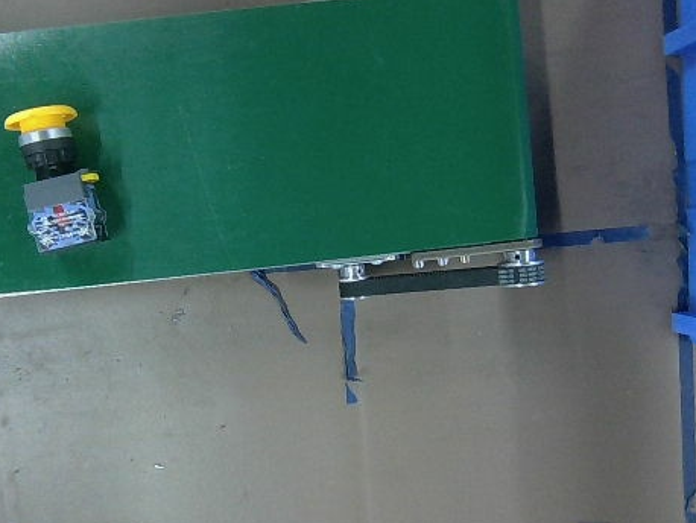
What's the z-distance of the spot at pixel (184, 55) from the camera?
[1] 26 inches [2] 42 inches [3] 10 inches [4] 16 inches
[4] 16 inches
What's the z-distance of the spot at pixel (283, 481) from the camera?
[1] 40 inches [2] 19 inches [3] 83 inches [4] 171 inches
[2] 19 inches
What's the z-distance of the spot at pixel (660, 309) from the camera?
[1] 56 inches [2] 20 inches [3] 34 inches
[2] 20 inches
